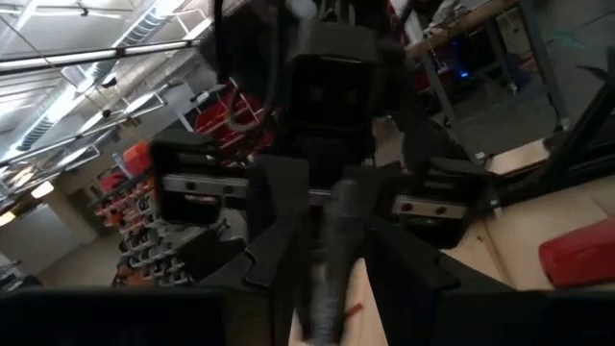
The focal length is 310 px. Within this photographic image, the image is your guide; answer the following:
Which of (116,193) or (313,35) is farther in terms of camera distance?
(116,193)

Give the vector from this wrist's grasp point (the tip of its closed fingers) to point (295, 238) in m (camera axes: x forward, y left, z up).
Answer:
(-0.023, 0.014, 0.001)

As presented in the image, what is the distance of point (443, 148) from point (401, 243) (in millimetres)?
448

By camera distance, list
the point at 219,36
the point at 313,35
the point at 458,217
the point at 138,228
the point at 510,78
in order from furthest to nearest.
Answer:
1. the point at 138,228
2. the point at 510,78
3. the point at 219,36
4. the point at 458,217
5. the point at 313,35

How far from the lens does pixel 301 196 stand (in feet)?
0.464

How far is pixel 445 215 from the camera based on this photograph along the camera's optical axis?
6.94 inches

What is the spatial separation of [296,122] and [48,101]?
5779 millimetres

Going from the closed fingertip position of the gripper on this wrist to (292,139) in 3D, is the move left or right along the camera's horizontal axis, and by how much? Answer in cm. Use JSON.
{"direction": "left", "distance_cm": 2.0}

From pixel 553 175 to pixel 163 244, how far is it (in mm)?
2855

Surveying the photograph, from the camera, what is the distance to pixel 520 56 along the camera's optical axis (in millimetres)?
2606

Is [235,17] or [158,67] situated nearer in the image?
[235,17]

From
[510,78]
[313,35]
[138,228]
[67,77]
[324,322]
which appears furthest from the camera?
[67,77]

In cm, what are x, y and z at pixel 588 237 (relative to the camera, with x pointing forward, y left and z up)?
(33.4, -30.3, -6.7)

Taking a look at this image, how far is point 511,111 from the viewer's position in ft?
7.560

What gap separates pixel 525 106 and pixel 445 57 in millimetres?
808

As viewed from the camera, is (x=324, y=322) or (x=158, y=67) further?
(x=158, y=67)

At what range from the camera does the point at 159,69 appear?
15.597 feet

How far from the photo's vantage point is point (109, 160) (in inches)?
197.64

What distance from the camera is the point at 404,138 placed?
20.61 inches

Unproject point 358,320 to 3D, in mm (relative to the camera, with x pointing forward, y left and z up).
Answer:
(470, -75, -220)

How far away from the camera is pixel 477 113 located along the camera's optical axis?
2588mm

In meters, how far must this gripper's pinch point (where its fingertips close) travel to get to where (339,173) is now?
0.066

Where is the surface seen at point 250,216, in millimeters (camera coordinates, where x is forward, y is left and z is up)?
(160, 30, -21)

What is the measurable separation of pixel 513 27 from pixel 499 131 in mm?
1250

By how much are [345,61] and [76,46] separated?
478.7cm

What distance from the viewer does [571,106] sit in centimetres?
187.7

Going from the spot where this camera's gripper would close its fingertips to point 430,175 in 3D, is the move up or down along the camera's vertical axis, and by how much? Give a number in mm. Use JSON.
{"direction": "up", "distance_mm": 19}
